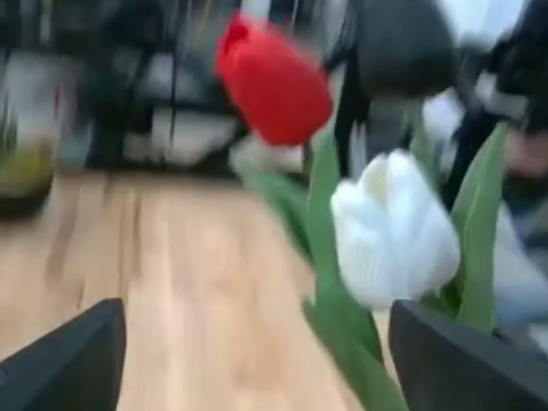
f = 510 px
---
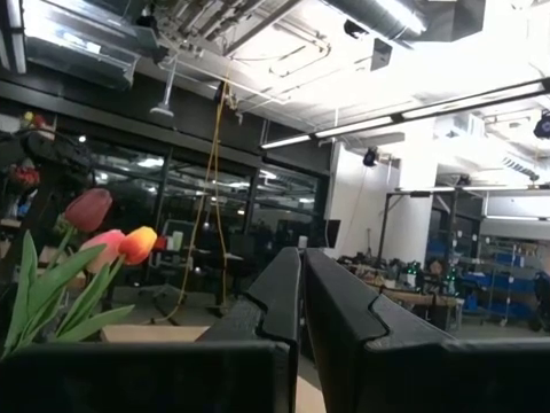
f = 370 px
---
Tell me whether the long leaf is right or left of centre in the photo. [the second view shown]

left

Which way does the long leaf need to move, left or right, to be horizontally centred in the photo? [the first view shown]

left

